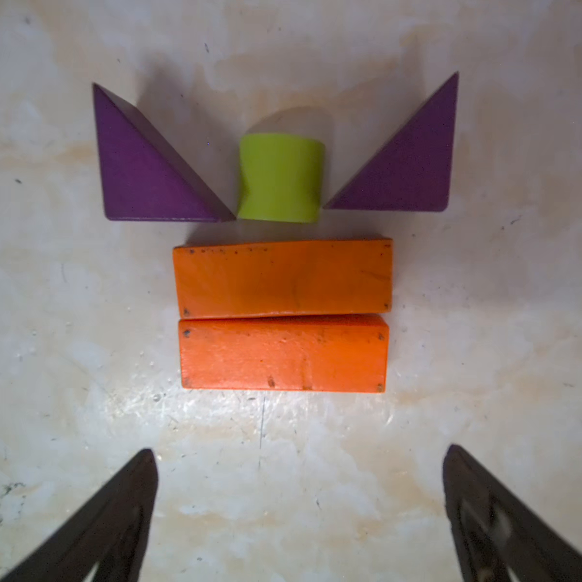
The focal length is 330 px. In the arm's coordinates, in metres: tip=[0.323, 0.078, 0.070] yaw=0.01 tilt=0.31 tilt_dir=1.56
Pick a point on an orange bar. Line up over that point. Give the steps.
Orange bar: at (321, 352)
Going straight down, the gripper lands at: (292, 392)
Error right in the picture ≈ 0.013 m
Error up in the picture ≈ 0.018 m
Picture right, in the arm's axes = (cos(yaw), sin(yaw)) = (cos(0.01), sin(0.01)) = (1.000, 0.010)
Picture up, in the arm's axes = (-sin(yaw), cos(yaw)) = (-0.010, 1.000)
Move = error right × picture right + error up × picture up = 0.013 × (1.000, 0.010) + 0.018 × (-0.010, 1.000) = (0.013, 0.018) m
Goal = tip + move = (0.323, 0.078) + (0.013, 0.018) = (0.336, 0.096) m
Distance to move = √(0.013² + 0.018²) = 0.022 m
Already lined up (within 0.02 m)? 0.022 ≥ 0.02, so no
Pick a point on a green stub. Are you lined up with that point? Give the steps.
Green stub: at (279, 158)
Going straight down, the gripper lands at: (292, 392)
Error right in the picture ≈ -0.005 m
Error up in the picture ≈ 0.092 m
Picture right, in the arm's axes = (cos(yaw), sin(yaw)) = (cos(0.01), sin(0.01)) = (1.000, 0.010)
Picture up, in the arm's axes = (-sin(yaw), cos(yaw)) = (-0.010, 1.000)
Move = error right × picture right + error up × picture up = -0.005 × (1.000, 0.010) + 0.092 × (-0.010, 1.000) = (-0.006, 0.092) m
Goal = tip + move = (0.323, 0.078) + (-0.006, 0.092) = (0.317, 0.170) m
Distance to move = √((-0.006)² + 0.092²) = 0.092 m
Lined up (within 0.02 m)? 0.092 ≥ 0.02, so no
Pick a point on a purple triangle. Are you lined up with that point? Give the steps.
Purple triangle: at (402, 180)
Going straight down, the gripper lands at: (292, 392)
Error right in the picture ≈ 0.039 m
Error up in the picture ≈ 0.083 m
Picture right, in the arm's axes = (cos(yaw), sin(yaw)) = (cos(0.01), sin(0.01)) = (1.000, 0.010)
Picture up, in the arm's axes = (-sin(yaw), cos(yaw)) = (-0.010, 1.000)
Move = error right × picture right + error up × picture up = 0.039 × (1.000, 0.010) + 0.083 × (-0.010, 1.000) = (0.038, 0.083) m
Goal = tip + move = (0.323, 0.078) + (0.038, 0.083) = (0.361, 0.161) m
Distance to move = √(0.038² + 0.083²) = 0.091 m
Lined up (within 0.02 m)? 0.091 ≥ 0.02, so no
